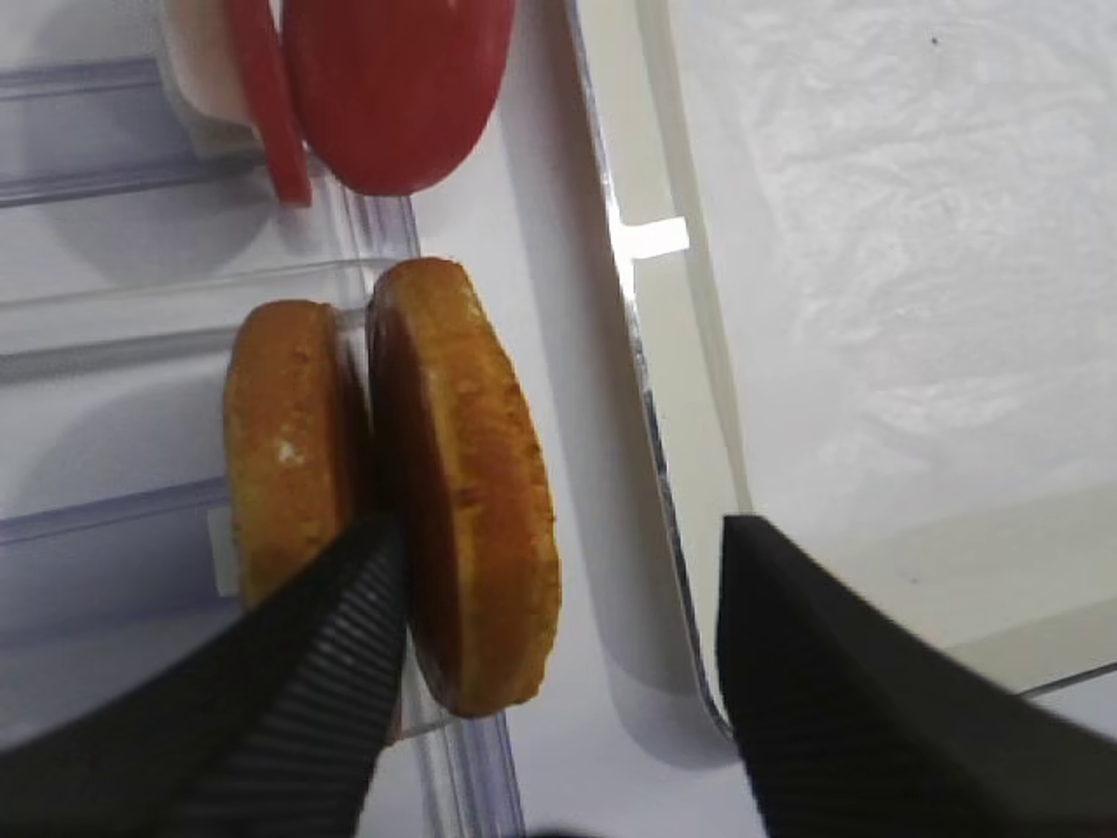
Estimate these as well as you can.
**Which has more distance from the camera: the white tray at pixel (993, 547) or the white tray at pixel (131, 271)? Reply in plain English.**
Comparing how far the white tray at pixel (131, 271) and the white tray at pixel (993, 547) are from the camera, the farther is the white tray at pixel (993, 547).

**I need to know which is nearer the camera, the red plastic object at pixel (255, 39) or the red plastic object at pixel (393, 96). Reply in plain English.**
Looking at the red plastic object at pixel (255, 39) and the red plastic object at pixel (393, 96), what sits nearer the lens is the red plastic object at pixel (255, 39).

